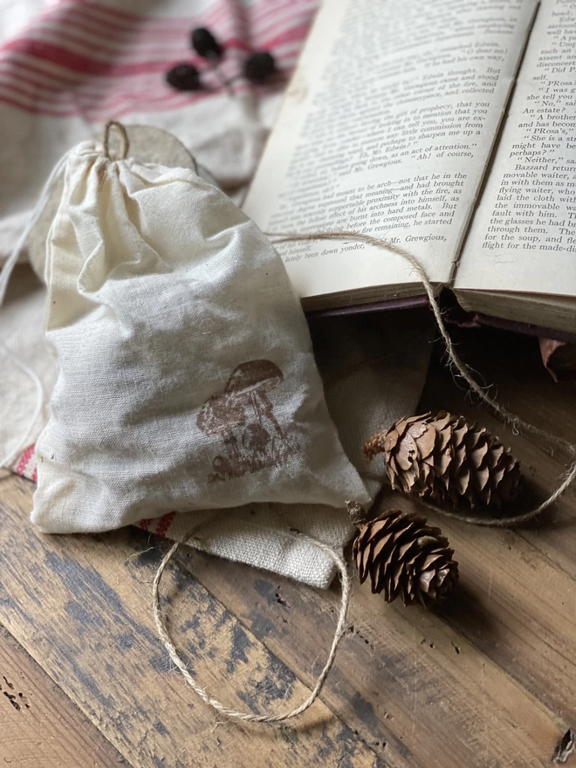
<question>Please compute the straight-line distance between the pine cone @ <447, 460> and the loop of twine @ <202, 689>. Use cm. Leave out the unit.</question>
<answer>10.6</answer>
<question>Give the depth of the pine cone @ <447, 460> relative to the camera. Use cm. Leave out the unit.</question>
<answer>31.9</answer>
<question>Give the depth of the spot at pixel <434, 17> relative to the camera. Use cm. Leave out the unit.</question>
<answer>38.9</answer>
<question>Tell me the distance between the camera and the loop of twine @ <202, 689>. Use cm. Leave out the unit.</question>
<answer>31.4</answer>
